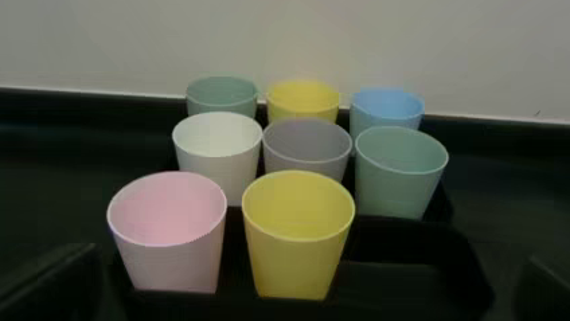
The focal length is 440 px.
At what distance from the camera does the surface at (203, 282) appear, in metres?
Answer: 0.304
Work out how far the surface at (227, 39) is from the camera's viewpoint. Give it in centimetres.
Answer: 48.8
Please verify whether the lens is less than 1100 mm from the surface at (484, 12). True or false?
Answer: True.
